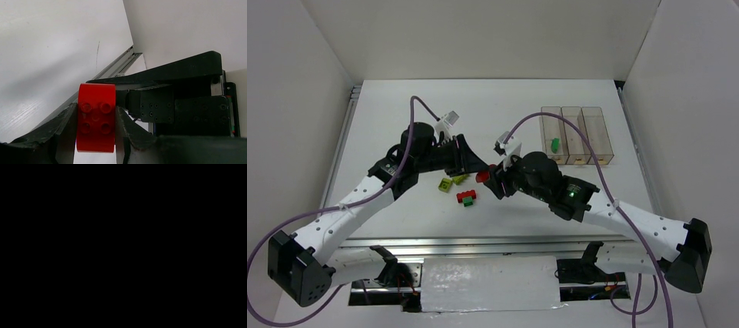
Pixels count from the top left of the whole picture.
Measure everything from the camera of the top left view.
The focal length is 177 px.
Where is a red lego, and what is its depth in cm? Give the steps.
Location: (95, 123)
Edge pixels: (95, 151), (97, 84)
Span in the image = √((97 − 95)² + (151 − 84)²) = 67 px
Real span ≈ 5.8 cm
Depth = focal length × real span / span in the image = 177 × 5.8 / 67 = 15.3 cm
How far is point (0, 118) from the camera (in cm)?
31.9
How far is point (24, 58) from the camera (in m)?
0.353
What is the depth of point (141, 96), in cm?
22.3
